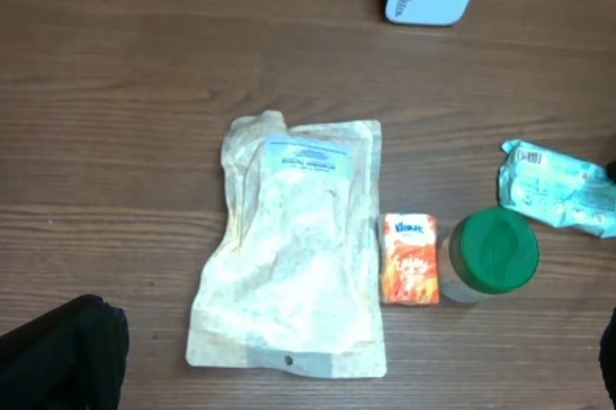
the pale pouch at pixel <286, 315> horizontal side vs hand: left
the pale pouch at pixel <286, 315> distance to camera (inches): 15.9
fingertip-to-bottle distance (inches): 12.5
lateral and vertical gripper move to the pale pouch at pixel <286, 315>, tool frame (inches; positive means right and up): -2.3, -8.9
